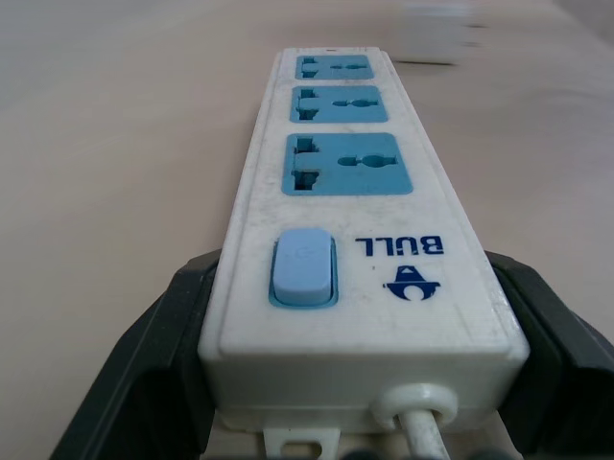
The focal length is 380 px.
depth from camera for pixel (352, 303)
6.8 cm
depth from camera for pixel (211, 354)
6.2 cm
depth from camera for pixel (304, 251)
7.2 cm
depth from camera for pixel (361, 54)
18.3 cm
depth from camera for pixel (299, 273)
6.8 cm
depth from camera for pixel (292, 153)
10.8 cm
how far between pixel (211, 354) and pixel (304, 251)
2.4 cm
